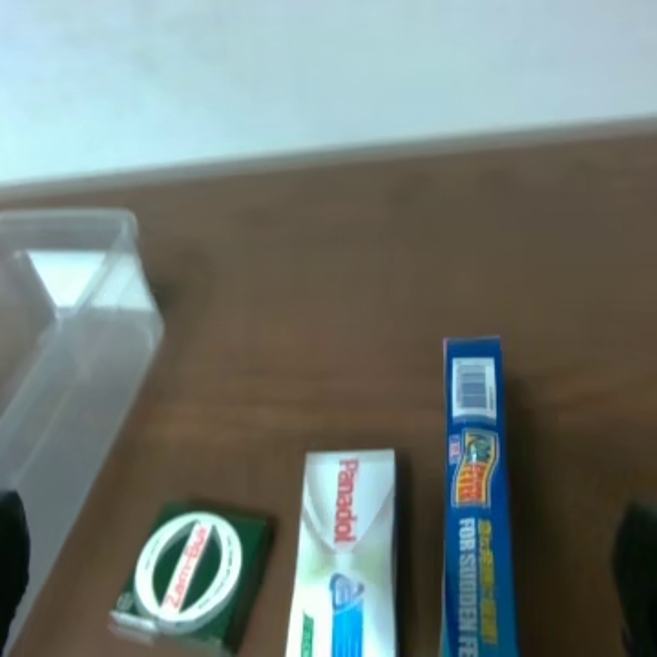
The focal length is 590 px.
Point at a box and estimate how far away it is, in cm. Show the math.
Position in the image: (477, 550)
Edges: (446, 497), (508, 497)
Size in pixels = 508 - 446 = 62 px
Physical size ~ 2.3 cm
Depth = focal length * physical size / size in pixels = 590 * 2.3 / 62 = 21.9 cm
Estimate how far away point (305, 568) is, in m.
0.29
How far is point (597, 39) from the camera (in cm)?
52.1
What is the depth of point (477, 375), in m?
0.26
